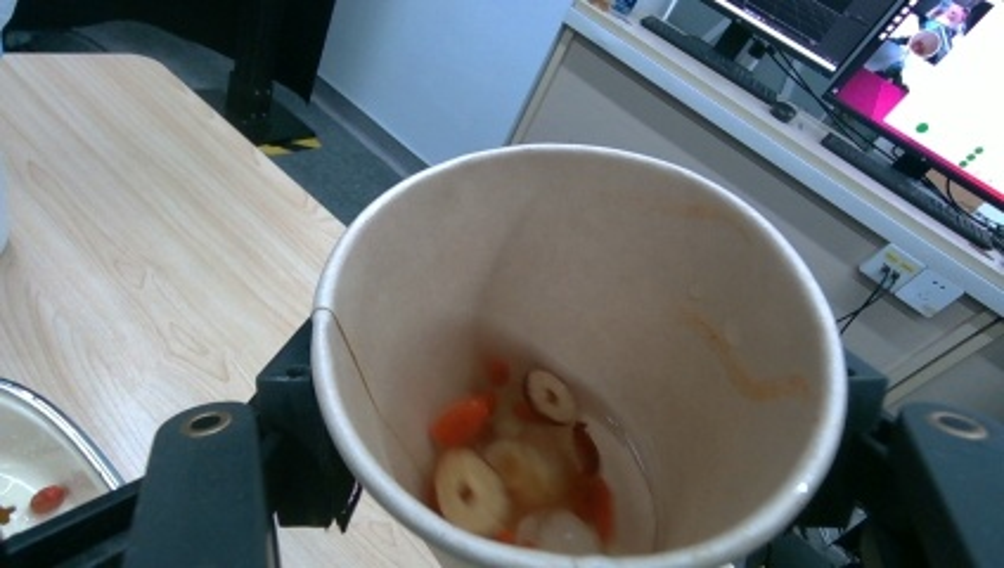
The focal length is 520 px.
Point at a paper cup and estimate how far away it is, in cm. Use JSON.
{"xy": [567, 256], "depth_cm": 11.9}
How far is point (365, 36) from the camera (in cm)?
163.1
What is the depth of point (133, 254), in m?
0.384
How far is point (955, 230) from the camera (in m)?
1.174
